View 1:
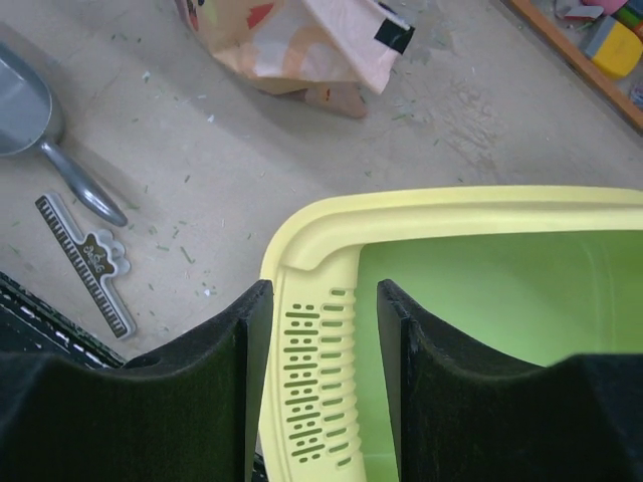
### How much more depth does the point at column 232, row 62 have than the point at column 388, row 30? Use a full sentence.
The distance from the camera to the point at column 232, row 62 exceeds that to the point at column 388, row 30 by 4.8 centimetres.

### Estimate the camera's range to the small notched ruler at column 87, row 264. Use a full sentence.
The small notched ruler at column 87, row 264 sits 35.5 centimetres from the camera.

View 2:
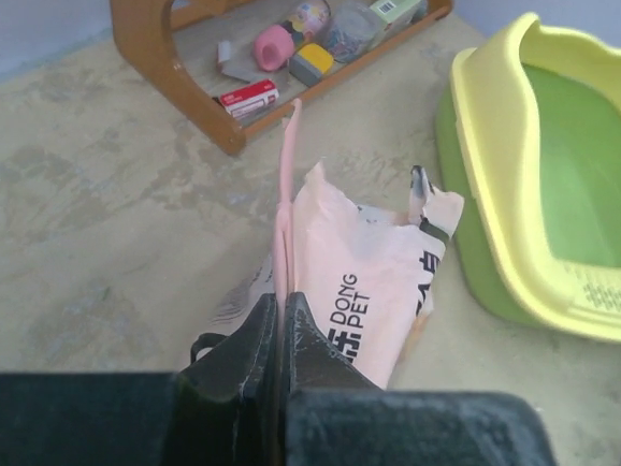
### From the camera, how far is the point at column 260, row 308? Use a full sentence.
Along the camera's viewing axis, the point at column 260, row 308 is 13.0 centimetres out.

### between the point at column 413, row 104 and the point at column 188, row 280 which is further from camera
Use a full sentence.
Of the point at column 413, row 104 and the point at column 188, row 280, the more distant from the viewpoint is the point at column 413, row 104.

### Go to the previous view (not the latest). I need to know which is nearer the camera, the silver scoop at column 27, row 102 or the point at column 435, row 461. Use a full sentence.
Checking the silver scoop at column 27, row 102 against the point at column 435, row 461, the one with less depth is the point at column 435, row 461.

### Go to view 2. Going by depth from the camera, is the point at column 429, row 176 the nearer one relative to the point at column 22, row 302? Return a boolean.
False

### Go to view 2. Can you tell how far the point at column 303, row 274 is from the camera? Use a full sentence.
The camera's distance to the point at column 303, row 274 comes out to 16.3 centimetres.

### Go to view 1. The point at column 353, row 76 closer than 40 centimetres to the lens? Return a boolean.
True

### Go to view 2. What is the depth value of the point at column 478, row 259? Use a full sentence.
The estimated depth of the point at column 478, row 259 from the camera is 41.8 centimetres.

